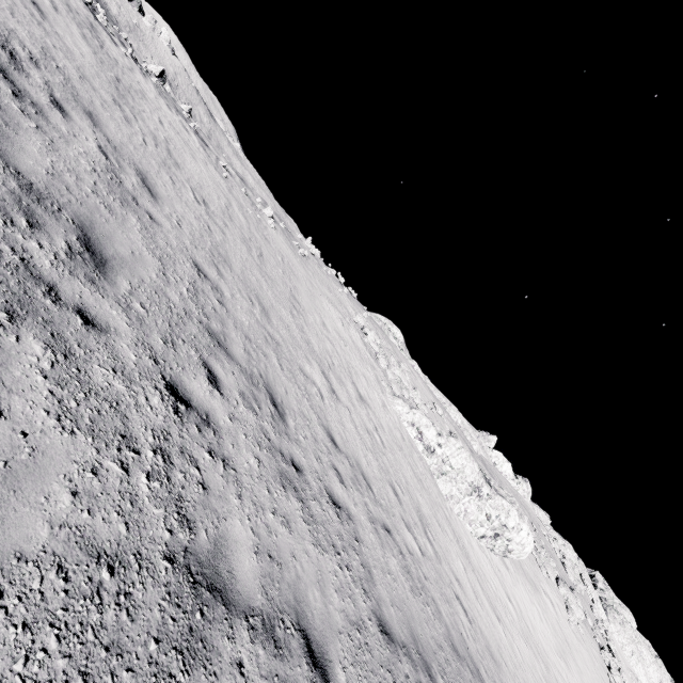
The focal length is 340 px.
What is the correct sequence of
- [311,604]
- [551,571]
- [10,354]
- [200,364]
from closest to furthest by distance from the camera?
1. [10,354]
2. [311,604]
3. [200,364]
4. [551,571]

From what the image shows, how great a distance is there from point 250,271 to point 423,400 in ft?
58.6

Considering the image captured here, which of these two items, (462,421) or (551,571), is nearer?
(551,571)

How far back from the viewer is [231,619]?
3.24 metres

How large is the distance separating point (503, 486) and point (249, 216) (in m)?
33.3

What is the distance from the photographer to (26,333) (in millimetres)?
3049

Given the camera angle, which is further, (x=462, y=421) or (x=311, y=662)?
(x=462, y=421)

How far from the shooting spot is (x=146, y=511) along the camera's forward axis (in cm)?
310

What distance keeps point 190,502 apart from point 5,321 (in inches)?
93.5

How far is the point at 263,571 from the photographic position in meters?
3.99

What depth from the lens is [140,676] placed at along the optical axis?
231 cm

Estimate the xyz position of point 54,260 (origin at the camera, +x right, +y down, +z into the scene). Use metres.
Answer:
(-3.28, -0.92, 3.91)

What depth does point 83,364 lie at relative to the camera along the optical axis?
3.43 metres

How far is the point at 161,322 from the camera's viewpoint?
5.13 m

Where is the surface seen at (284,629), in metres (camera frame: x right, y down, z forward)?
(-0.63, 3.17, 3.77)

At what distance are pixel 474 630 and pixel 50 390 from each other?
13396 millimetres

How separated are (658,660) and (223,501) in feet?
371

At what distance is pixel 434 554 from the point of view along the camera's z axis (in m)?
11.5

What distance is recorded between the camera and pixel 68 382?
3.15m

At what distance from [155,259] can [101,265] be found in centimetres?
156

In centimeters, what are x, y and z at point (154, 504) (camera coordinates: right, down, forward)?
(-176, 153, 322)

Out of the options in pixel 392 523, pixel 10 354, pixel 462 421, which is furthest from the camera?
pixel 462 421

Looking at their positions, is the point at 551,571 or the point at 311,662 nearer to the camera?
the point at 311,662
